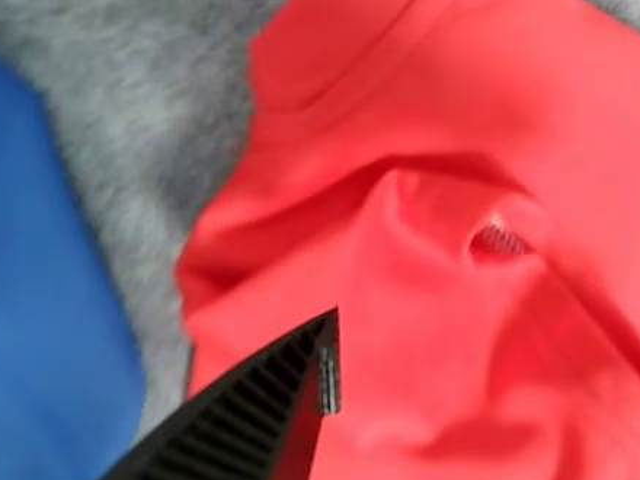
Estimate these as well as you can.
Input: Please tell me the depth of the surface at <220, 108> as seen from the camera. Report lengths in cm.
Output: 17.1 cm
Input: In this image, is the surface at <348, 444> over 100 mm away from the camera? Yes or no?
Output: yes
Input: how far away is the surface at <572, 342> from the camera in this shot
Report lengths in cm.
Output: 17.7 cm
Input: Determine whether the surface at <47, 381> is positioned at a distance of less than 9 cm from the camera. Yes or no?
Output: no
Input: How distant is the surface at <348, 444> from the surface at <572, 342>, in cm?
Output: 6.7 cm
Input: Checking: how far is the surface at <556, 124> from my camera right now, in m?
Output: 0.164 m
